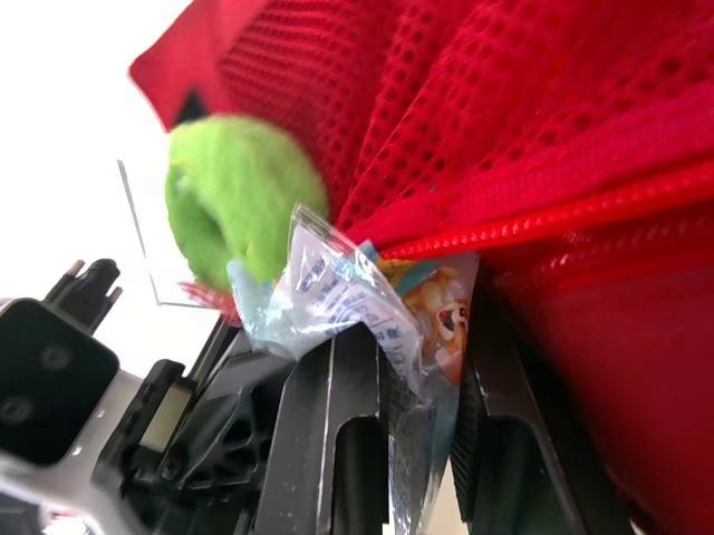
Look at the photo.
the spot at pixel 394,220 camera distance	3 inches
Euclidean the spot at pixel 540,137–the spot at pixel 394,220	1 inch
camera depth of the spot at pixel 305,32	4 inches
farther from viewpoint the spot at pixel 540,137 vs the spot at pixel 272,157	The spot at pixel 272,157
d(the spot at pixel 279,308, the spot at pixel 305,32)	3 inches
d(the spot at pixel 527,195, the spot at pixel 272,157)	2 inches
